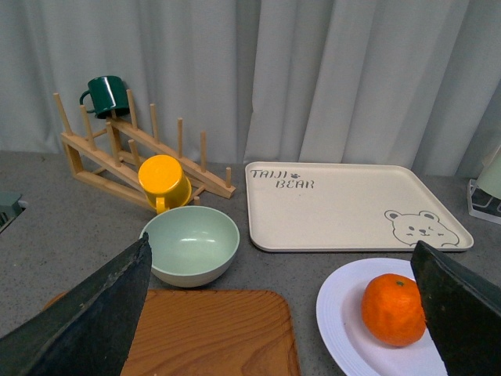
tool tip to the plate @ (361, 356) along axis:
12.9 centimetres.
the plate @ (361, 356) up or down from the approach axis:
Down.
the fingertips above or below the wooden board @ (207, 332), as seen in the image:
Above.
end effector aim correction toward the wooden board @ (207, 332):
Left 6.0 centimetres, down 25.8 centimetres.
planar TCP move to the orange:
Right 14.9 centimetres, down 21.9 centimetres.
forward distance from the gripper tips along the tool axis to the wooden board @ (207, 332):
15.6 centimetres.
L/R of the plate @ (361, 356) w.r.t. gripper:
Right.
